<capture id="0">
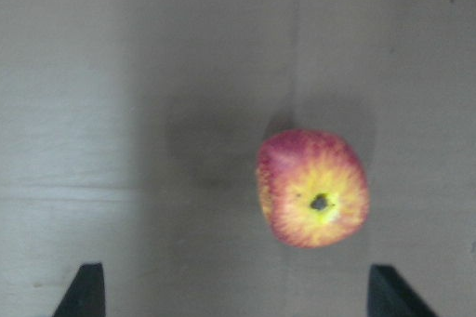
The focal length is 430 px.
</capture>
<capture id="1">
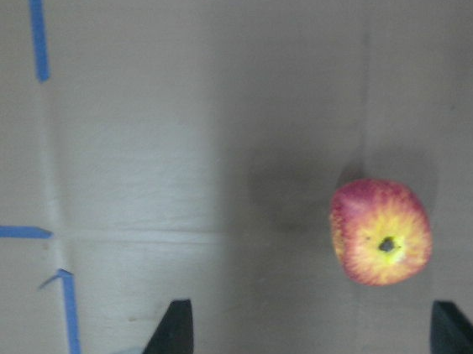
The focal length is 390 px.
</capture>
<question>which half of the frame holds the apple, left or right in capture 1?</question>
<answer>right</answer>
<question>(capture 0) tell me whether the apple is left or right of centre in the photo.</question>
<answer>right</answer>
